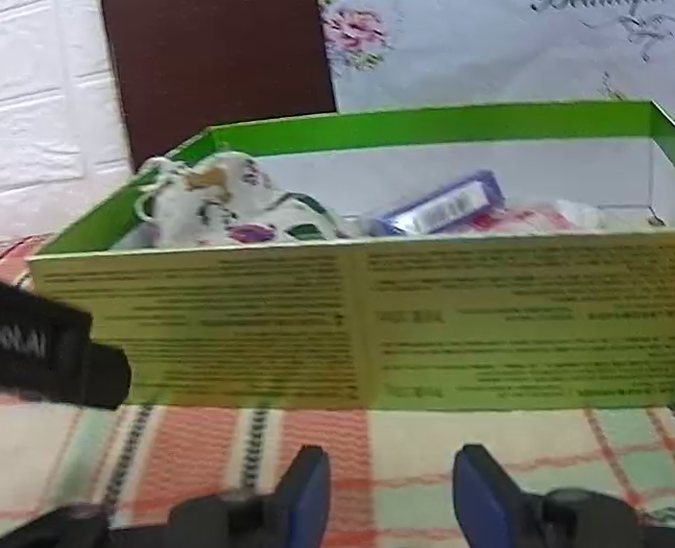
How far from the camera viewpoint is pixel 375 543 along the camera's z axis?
19.8 centimetres

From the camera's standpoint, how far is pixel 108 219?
337 mm

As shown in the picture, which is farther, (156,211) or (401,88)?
(401,88)

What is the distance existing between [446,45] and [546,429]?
352 millimetres

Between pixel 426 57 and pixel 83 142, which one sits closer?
pixel 426 57

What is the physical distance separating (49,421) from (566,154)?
12.51 inches

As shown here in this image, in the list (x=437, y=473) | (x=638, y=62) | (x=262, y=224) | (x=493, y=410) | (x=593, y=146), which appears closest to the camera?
(x=437, y=473)

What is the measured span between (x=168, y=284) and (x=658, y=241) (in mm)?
172

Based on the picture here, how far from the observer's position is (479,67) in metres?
0.514

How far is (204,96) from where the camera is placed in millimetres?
535

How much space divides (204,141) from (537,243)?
27.1 cm

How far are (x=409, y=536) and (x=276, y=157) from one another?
29.8 centimetres

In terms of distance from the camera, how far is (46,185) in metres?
0.585

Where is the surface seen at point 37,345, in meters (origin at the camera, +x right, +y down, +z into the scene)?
(-0.052, 0.012, 0.117)

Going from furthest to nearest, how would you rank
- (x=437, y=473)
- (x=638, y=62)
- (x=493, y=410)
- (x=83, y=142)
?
1. (x=83, y=142)
2. (x=638, y=62)
3. (x=493, y=410)
4. (x=437, y=473)

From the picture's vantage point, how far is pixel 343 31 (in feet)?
1.660

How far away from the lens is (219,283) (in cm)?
25.4

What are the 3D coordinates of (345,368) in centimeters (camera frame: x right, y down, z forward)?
(0.3, 3.4, 25.9)

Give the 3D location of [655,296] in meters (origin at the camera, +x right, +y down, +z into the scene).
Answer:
(0.104, 0.007, 0.219)

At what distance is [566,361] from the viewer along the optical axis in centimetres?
23.7

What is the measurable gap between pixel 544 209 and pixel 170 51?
13.21 inches

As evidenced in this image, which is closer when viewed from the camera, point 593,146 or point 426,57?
point 593,146

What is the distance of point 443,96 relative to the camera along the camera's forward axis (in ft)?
1.717
